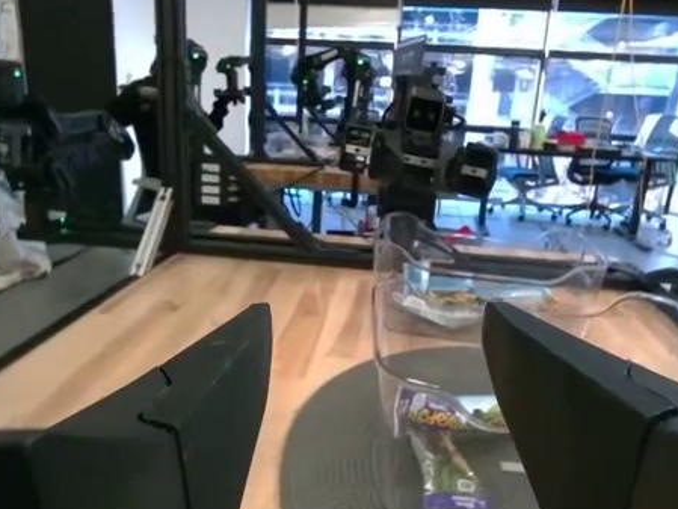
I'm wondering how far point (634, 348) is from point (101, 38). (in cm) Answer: 348.9 centimeters
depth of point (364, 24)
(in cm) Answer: 489.4 centimeters
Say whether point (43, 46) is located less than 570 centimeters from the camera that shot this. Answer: yes
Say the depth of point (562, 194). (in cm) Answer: 485.0 centimeters
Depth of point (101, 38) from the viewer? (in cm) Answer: 311.3 centimeters
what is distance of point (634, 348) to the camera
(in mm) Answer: 554 millimeters
